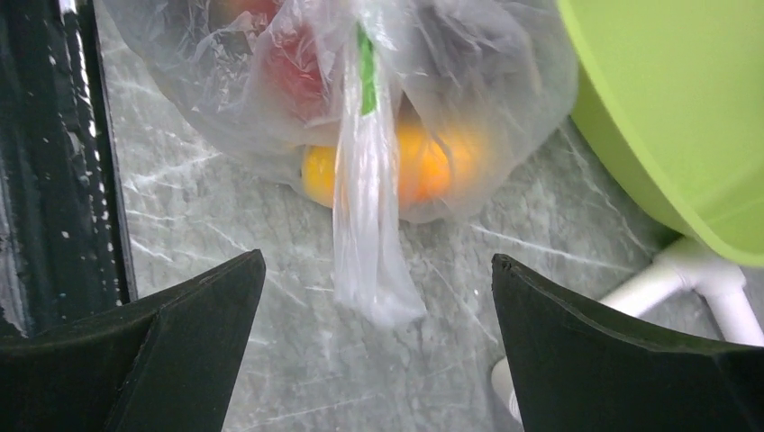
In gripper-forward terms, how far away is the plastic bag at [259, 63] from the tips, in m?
0.072 meters.
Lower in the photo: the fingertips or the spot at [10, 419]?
The spot at [10, 419].
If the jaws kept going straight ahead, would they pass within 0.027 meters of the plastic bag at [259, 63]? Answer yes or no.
No.
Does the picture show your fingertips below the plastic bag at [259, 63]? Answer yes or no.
Yes.
